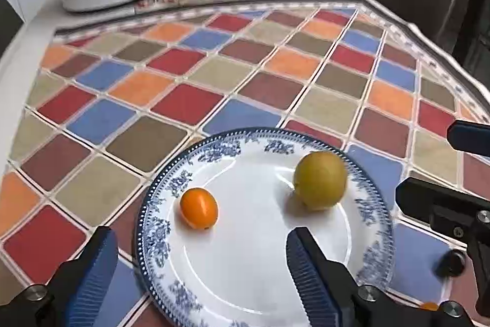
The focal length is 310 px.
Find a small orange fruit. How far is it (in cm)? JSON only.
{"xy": [198, 204], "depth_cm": 24.3}
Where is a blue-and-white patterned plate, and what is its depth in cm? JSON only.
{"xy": [223, 285], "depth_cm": 22.0}
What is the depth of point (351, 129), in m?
0.329
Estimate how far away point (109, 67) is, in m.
0.447
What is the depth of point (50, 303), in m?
0.073
